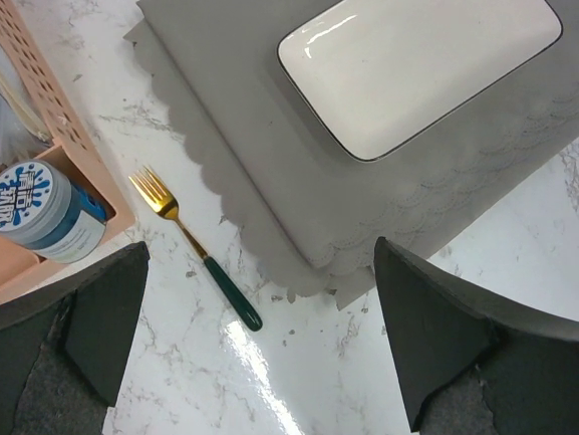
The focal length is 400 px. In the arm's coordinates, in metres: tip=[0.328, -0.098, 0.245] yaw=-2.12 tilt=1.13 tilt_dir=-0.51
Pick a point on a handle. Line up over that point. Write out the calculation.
Handle: at (234, 295)
Going straight down, the gripper lands at: (282, 280)
Gap right in the image ≈ -0.045 m
Gap up in the image ≈ -0.013 m
Image right, in the arm's axes = (cos(yaw), sin(yaw)) = (cos(-2.12), sin(-2.12)) = (-0.522, -0.853)
Image up, in the arm's axes = (-sin(yaw), cos(yaw)) = (0.853, -0.522)
Move = gap right × image right + gap up × image up = -0.045 × (-0.522, -0.853) + (-0.013) × (0.853, -0.522) = (0.012, 0.045) m
New position = tip + move = (0.328, -0.098) + (0.012, 0.045) = (0.340, -0.053) m
Distance to move = √(0.012² + 0.045²) = 0.047 m
Lined up before the move (within 0.02 m)? 0.047 ≥ 0.02, so no
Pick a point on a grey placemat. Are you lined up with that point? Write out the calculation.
Grey placemat: at (221, 20)
Going straight down, the gripper lands at: (282, 280)
Gap right in the image ≈ -0.059 m
Gap up in the image ≈ 0.273 m
Image right, in the arm's axes = (cos(yaw), sin(yaw)) = (cos(-2.12), sin(-2.12)) = (-0.522, -0.853)
Image up, in the arm's axes = (-sin(yaw), cos(yaw)) = (0.853, -0.522)
Move = gap right × image right + gap up × image up = -0.059 × (-0.522, -0.853) + 0.273 × (0.853, -0.522) = (0.264, -0.092) m
New position = tip + move = (0.328, -0.098) + (0.264, -0.092) = (0.592, -0.190) m
Distance to move = √(0.264² + (-0.092)²) = 0.280 m
Lined up (within 0.02 m)? 0.280 ≥ 0.02, so no
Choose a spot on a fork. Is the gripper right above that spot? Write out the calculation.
Fork: at (148, 183)
Going straight down, the gripper lands at: (282, 280)
Gap right in the image ≈ -0.134 m
Gap up in the image ≈ 0.098 m
Image right, in the arm's axes = (cos(yaw), sin(yaw)) = (cos(-2.12), sin(-2.12)) = (-0.522, -0.853)
Image up, in the arm's axes = (-sin(yaw), cos(yaw)) = (0.853, -0.522)
Move = gap right × image right + gap up × image up = -0.134 × (-0.522, -0.853) + 0.098 × (0.853, -0.522) = (0.154, 0.063) m
New position = tip + move = (0.328, -0.098) + (0.154, 0.063) = (0.482, -0.035) m
Distance to move = √(0.154² + 0.063²) = 0.166 m
Lined up (within 0.02 m)? 0.166 ≥ 0.02, so no
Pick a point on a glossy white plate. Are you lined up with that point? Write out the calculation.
Glossy white plate: at (432, 32)
Going straight down, the gripper lands at: (282, 280)
Gap right in the image ≈ 0.159 m
Gap up in the image ≈ 0.245 m
Image right, in the arm's axes = (cos(yaw), sin(yaw)) = (cos(-2.12), sin(-2.12)) = (-0.522, -0.853)
Image up, in the arm's axes = (-sin(yaw), cos(yaw)) = (0.853, -0.522)
Move = gap right × image right + gap up × image up = 0.159 × (-0.522, -0.853) + 0.245 × (0.853, -0.522) = (0.126, -0.264) m
New position = tip + move = (0.328, -0.098) + (0.126, -0.264) = (0.454, -0.362) m
Distance to move = √(0.126² + (-0.264)²) = 0.293 m
Lined up (within 0.02 m)? 0.293 ≥ 0.02, so no
